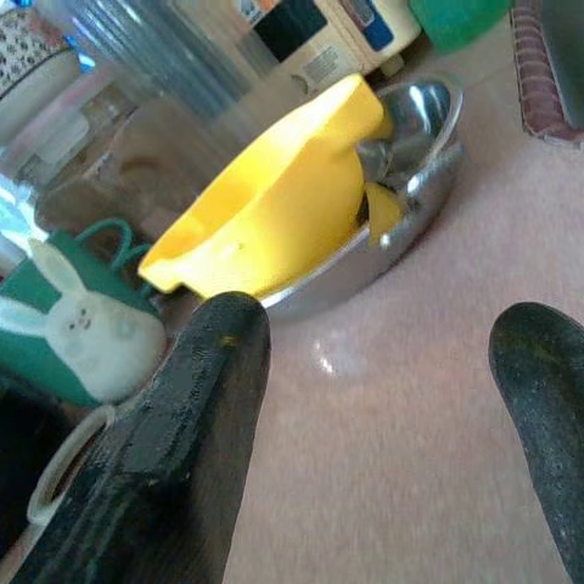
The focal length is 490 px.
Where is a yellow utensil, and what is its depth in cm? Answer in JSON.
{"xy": [276, 213], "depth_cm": 19.0}
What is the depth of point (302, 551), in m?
0.137
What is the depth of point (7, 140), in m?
0.302
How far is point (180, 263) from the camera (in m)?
0.205
